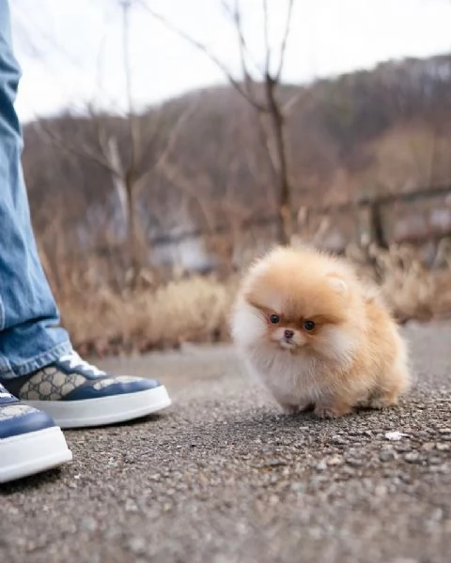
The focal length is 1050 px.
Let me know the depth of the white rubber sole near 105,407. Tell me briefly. Looks like 1.41 m.
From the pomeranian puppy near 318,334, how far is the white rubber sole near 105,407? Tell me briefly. Just about 0.31 m.
